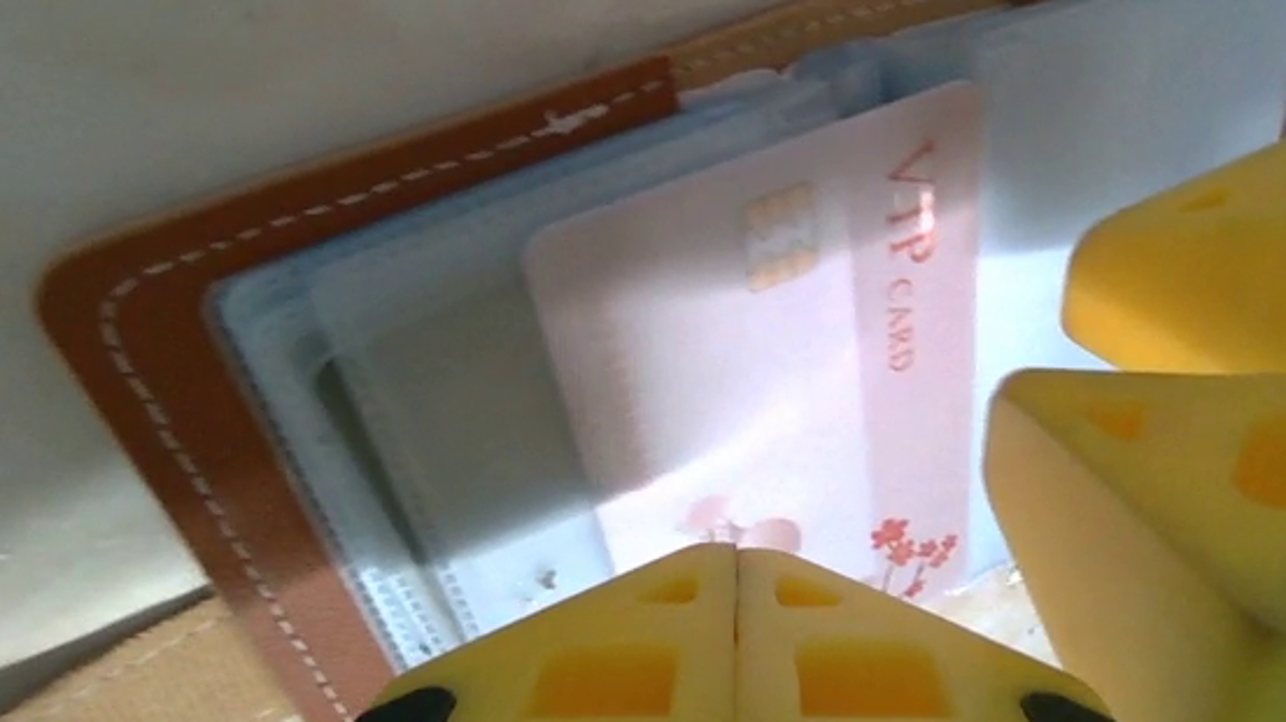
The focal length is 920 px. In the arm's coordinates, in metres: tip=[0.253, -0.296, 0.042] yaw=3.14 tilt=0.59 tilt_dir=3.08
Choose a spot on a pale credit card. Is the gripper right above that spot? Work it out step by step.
Pale credit card: at (758, 320)
Going straight down, the gripper lands at: (656, 497)
Offset right in the image ≈ 0.013 m
Offset up in the image ≈ 0.021 m
Image right, in the arm's axes = (cos(yaw), sin(yaw)) = (cos(3.14), sin(3.14)) = (-1.000, 0.002)
Image up, in the arm's axes = (-sin(yaw), cos(yaw)) = (-0.002, -1.000)
Move = offset right * image right + offset up * image up = 0.013 * (-1.000, 0.002) + 0.021 * (-0.002, -1.000) = (-0.013, -0.021) m
Target = tip + move = (0.253, -0.296) + (-0.013, -0.021) = (0.240, -0.317) m
Distance to move = sqrt((-0.013)^2 + (-0.021)^2) = 0.025 m
Lined up (within 0.02 m)? 0.025 >= 0.02, so no
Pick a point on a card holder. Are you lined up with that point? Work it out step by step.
Card holder: at (131, 308)
Going straight down, the gripper lands at: (656, 497)
Offset right in the image ≈ -0.043 m
Offset up in the image ≈ 0.036 m
Image right, in the arm's axes = (cos(yaw), sin(yaw)) = (cos(3.14), sin(3.14)) = (-1.000, 0.002)
Image up, in the arm's axes = (-sin(yaw), cos(yaw)) = (-0.002, -1.000)
Move = offset right * image right + offset up * image up = -0.043 * (-1.000, 0.002) + 0.036 * (-0.002, -1.000) = (0.043, -0.036) m
Target = tip + move = (0.253, -0.296) + (0.043, -0.036) = (0.296, -0.332) m
Distance to move = sqrt(0.043^2 + (-0.036)^2) = 0.056 m
Lined up (within 0.02 m)? 0.056 >= 0.02, so no
